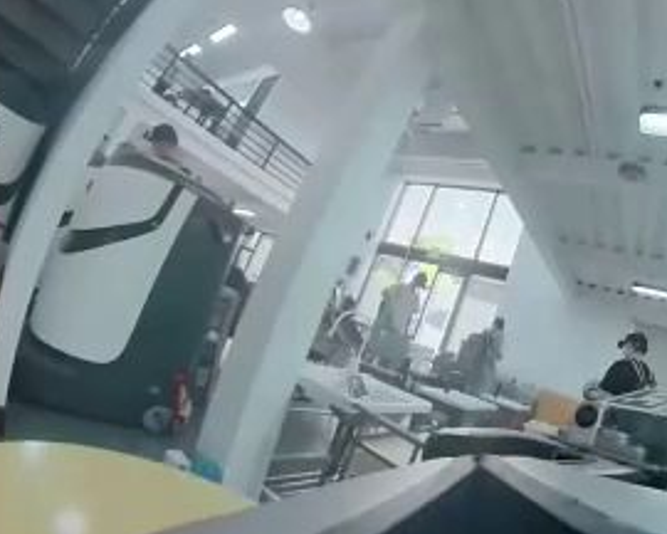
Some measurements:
1. Find the depth of the surface at (248, 431).
A. 3.3 feet B. 4.8 feet
B
2. How far would I have to move to get from the surface at (176, 194) to the surface at (618, 144) in a straight line?
A. 18.0 feet B. 9.0 feet
B
3. What's the distance from my viewpoint to the surface at (176, 194)?
A. 5.2 feet B. 2.1 feet C. 3.3 feet
A
4. Depth reading at the surface at (505, 114)?
A. 12.5 feet B. 7.9 feet C. 19.9 feet D. 31.5 feet
B
5. What's the range from the camera to the surface at (221, 423)?
A. 4.9 feet B. 3.3 feet
A
6. Tell me if the surface at (653, 176) is farther away than the surface at (584, 16).
A. No B. Yes
B
